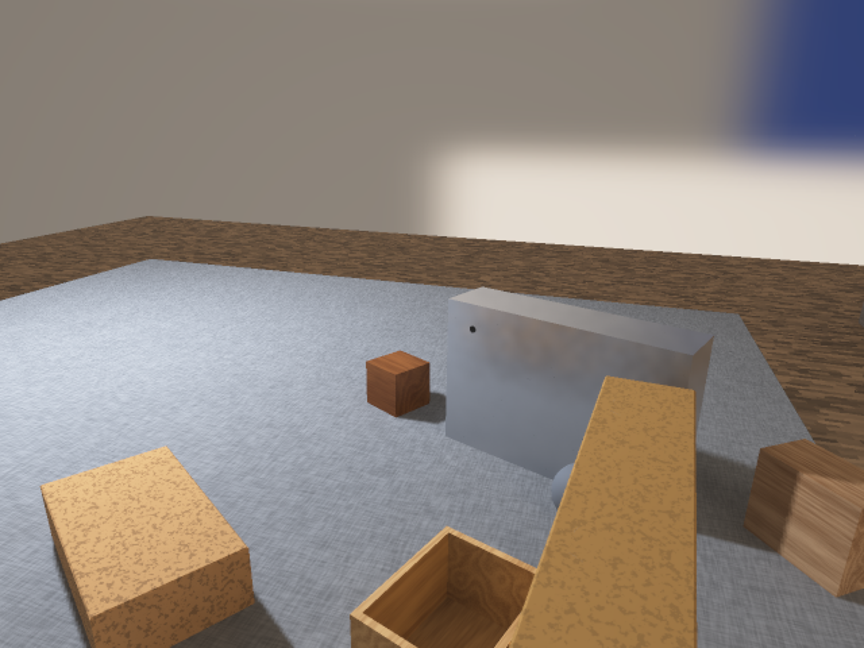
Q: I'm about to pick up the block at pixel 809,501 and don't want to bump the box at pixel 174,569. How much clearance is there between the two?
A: About 294 millimeters
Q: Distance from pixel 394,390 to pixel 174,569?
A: About 240 millimeters
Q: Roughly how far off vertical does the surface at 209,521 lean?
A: About 90°
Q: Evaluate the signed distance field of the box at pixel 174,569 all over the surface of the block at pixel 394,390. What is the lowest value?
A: About 179 millimeters
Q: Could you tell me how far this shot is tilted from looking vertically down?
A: About 71°
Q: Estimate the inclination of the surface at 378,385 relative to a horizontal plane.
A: About 90°
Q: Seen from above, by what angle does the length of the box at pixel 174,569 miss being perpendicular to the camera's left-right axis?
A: About 41°
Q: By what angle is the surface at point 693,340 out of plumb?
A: About 90°
